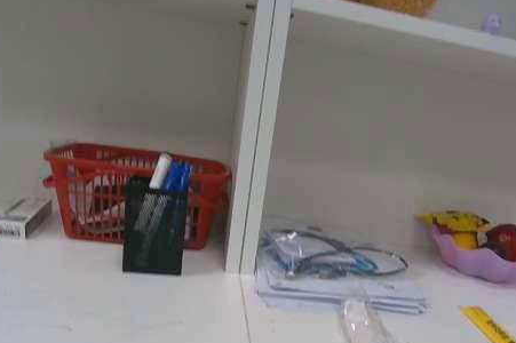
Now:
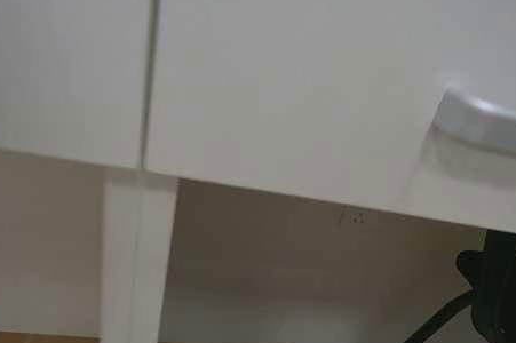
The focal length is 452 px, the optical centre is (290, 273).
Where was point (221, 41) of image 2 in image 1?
out of view
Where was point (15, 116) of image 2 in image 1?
out of view
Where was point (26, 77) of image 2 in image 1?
out of view
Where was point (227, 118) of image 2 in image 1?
out of view
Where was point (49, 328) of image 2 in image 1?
out of view
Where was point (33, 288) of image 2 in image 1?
out of view
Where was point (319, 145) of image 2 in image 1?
out of view
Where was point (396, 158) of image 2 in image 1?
out of view
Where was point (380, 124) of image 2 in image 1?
out of view
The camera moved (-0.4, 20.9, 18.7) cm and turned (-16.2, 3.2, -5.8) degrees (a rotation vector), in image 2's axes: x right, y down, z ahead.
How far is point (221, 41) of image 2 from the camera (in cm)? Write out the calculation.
In image 1: out of view, so can't triangulate
Depth ≈ 18.3 cm
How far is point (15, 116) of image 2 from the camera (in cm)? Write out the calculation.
In image 1: out of view, so can't triangulate
Depth ≈ 18.7 cm
